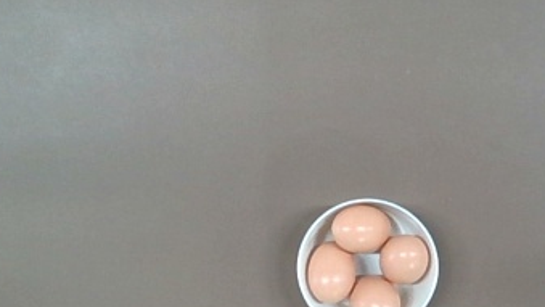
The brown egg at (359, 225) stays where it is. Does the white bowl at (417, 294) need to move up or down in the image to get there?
Up
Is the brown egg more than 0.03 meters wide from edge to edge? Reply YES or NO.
YES
